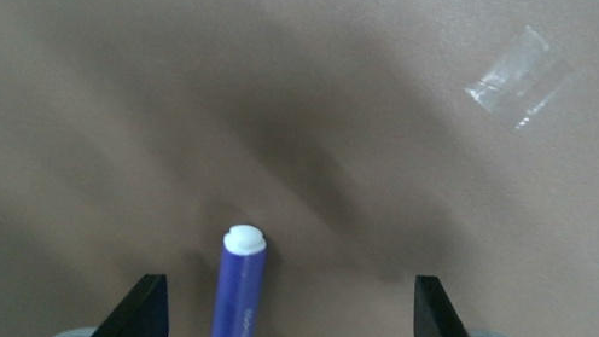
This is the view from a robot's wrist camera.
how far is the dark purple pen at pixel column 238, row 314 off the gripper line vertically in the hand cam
down: 0.012 m
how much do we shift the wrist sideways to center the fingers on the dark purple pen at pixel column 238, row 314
left: 0.020 m
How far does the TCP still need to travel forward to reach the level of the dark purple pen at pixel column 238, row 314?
0.005 m
